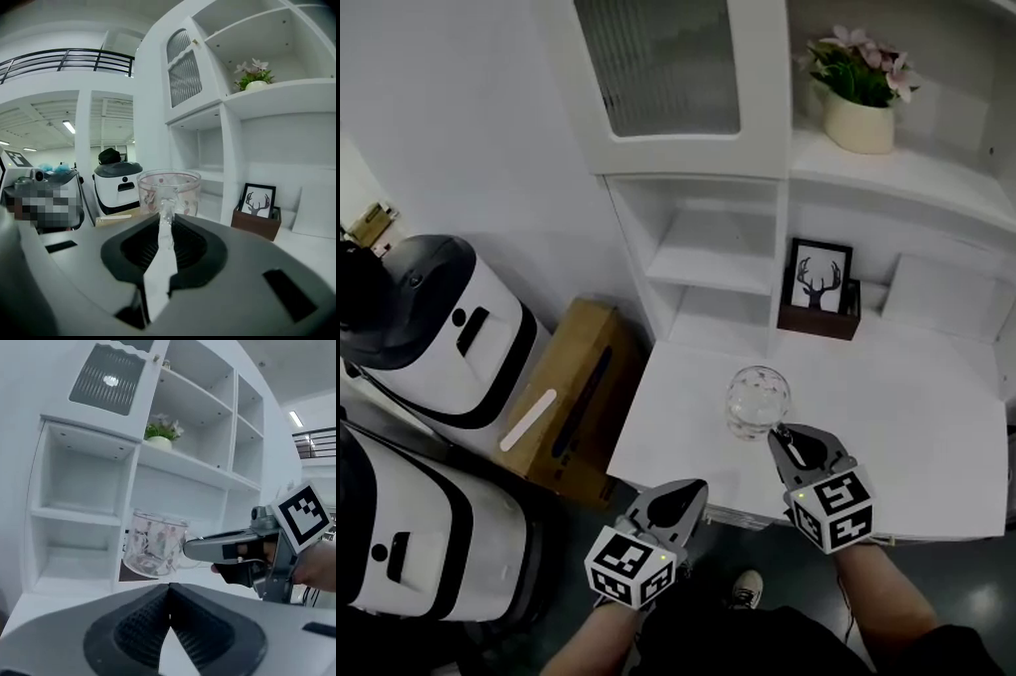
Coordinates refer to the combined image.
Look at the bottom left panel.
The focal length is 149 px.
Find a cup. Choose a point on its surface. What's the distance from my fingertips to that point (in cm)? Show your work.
Where the fingertips would meet: at (175, 574), depth: about 11.0 cm
Cup: at (155, 544), depth: about 19.2 cm
Forward = object depth - fingertip depth = 19.2 - 11.0 = 8.2 cm
Right of the fingertips: about -2.0 cm
Down from the fingertips: about -0.3 cm
Total distance = sqrt(forward^2 + right^2 + down^2) = sqrt(8.2^2 + (-2.0)^2 + (-0.3)^2) = 8.4 cm
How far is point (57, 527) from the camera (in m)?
0.548
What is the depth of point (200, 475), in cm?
72.6
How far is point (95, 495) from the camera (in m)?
0.611
